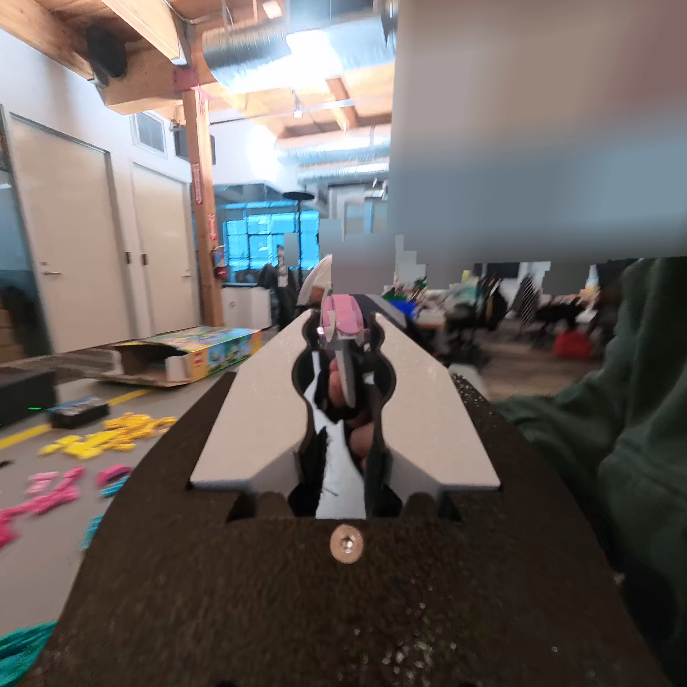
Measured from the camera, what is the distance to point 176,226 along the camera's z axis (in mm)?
4648

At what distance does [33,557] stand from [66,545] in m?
0.02

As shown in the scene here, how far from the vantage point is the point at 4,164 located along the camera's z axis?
2768mm

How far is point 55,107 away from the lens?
9.990 ft

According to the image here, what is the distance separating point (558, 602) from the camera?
43 mm

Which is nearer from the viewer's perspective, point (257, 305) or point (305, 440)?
point (305, 440)

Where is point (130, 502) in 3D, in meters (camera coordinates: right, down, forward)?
(-0.044, 0.033, 0.059)

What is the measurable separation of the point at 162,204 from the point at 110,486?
5.29 m

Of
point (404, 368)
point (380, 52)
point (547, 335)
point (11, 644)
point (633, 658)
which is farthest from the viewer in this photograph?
point (547, 335)

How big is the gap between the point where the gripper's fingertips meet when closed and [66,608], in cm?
12.9

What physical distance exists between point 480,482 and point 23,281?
14.697 ft

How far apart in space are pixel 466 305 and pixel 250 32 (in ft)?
9.76

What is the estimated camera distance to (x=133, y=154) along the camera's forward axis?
12.623 ft

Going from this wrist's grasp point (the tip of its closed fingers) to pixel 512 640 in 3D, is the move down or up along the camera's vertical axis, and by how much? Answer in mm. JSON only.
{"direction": "down", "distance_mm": 56}

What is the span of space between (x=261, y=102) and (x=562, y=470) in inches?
212.54

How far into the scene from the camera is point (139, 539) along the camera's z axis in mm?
53

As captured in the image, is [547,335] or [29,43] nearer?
[29,43]

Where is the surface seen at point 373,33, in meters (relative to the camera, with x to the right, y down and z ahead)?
(0.213, -2.190, 2.033)

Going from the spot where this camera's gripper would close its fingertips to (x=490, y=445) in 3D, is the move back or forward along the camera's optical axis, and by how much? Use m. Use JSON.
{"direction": "back", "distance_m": 0.081}

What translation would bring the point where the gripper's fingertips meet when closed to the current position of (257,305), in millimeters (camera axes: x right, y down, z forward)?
(-1392, -596, 4511)

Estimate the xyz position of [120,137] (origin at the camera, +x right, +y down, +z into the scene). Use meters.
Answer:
(-2.842, -2.623, 3.665)

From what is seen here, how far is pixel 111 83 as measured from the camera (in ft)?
10.95

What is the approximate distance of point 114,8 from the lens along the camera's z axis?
239.2cm

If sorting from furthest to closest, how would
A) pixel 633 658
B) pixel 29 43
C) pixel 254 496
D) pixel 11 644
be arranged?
pixel 29 43
pixel 11 644
pixel 254 496
pixel 633 658

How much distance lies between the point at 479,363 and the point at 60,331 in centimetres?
470.1

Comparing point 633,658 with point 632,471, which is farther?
point 632,471

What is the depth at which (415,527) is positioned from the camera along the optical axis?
0.05m
